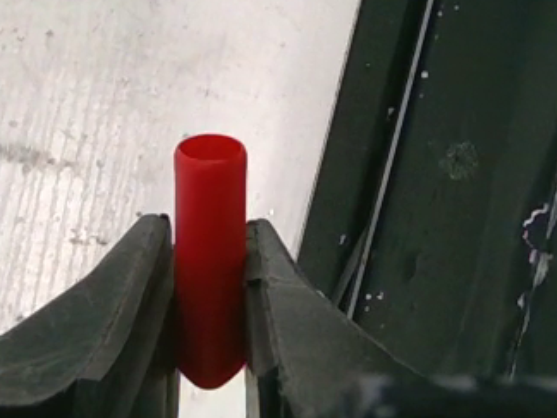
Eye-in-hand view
In this picture, how far from the camera is the red marker? Round it. Write numbers in words.
=> Eleven centimetres
Width of the red marker greater than 2.6 centimetres? Reply YES or NO.
=> NO
